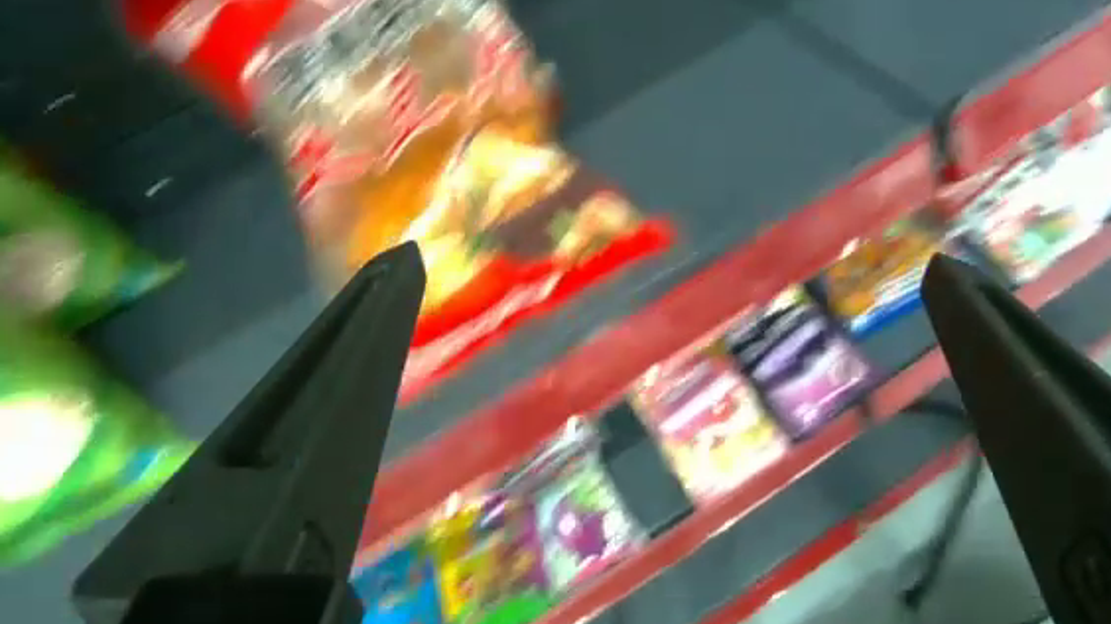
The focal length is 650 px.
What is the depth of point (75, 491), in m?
0.328
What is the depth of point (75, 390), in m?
0.324
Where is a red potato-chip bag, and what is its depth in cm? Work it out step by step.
Pixel: (343, 34)
Edges: (296, 190), (514, 28)
Size in pixels = sqrt((514 - 296)^2 + (190 - 28)^2) = 272 px
True size: about 14.0 cm
Distance = focal length * true size / size in pixels = 650 * 14.0 / 272 = 33.5 cm
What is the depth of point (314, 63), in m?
0.327
